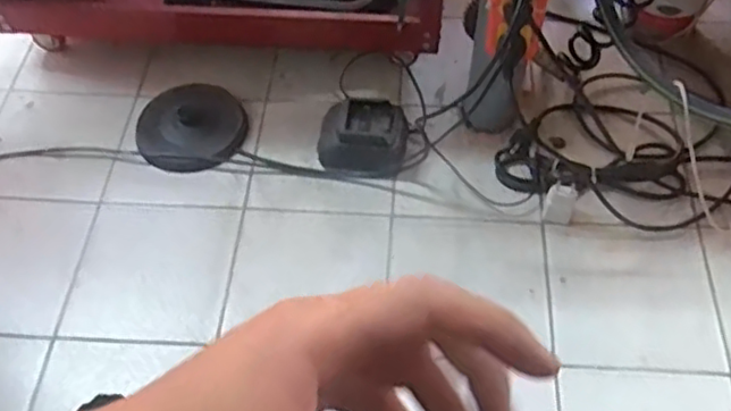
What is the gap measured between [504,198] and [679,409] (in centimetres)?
32.7

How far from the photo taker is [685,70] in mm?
1017

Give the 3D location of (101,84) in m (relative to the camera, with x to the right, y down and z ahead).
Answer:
(-0.409, -0.187, 1.112)

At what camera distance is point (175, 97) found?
1.034 metres

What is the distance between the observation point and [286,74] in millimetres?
1070

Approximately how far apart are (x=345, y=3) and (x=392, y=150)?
0.243 meters

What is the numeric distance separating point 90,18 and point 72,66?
0.082m

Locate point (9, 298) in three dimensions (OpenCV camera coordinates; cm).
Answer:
(-46.6, 12.1, 93.9)

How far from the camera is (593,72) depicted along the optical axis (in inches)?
40.56

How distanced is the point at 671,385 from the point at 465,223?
0.307 m

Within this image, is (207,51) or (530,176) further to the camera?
(207,51)

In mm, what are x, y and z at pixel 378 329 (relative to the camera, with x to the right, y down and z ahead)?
(4, 37, 214)

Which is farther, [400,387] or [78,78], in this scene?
[78,78]

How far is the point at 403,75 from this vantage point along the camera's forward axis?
1.048 m

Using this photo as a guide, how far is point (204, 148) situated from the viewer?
1001 mm

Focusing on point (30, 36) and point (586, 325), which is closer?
point (586, 325)

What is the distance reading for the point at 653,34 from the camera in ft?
3.528

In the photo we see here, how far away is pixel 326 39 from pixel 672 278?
58.0 centimetres

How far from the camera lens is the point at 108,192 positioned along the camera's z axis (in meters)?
0.982

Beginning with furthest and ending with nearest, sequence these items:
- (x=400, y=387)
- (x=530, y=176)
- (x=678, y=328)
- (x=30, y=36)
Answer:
(x=30, y=36)
(x=530, y=176)
(x=678, y=328)
(x=400, y=387)

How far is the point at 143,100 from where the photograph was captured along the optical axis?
3.440ft

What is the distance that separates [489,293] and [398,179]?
0.199m

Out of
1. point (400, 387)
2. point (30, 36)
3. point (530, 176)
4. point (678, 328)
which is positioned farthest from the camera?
point (30, 36)
